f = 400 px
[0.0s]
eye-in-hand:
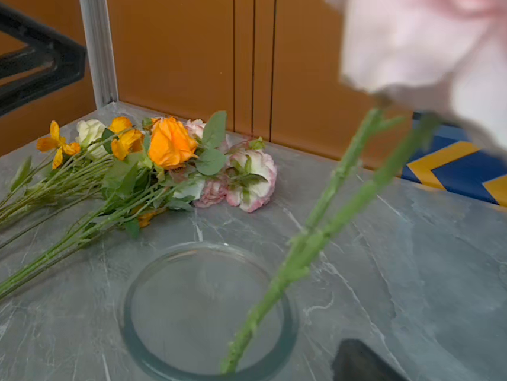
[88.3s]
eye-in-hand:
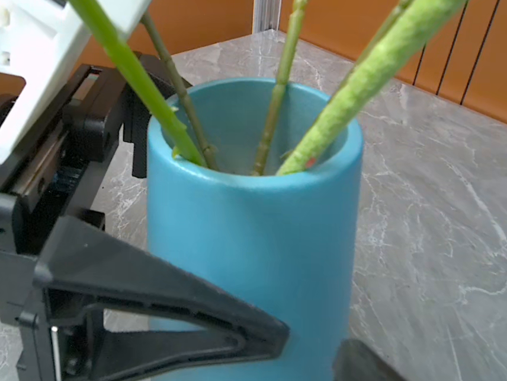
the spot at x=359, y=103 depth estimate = 97 millimeters.
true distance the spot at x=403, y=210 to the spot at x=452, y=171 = 97 millimeters.
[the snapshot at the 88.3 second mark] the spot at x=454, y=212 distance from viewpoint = 468 millimeters.
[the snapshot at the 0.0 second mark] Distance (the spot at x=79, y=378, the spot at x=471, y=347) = 331 millimeters.
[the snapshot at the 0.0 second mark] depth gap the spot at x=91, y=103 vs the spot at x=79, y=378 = 530 millimeters.
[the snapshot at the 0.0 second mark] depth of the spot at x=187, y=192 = 508 millimeters.
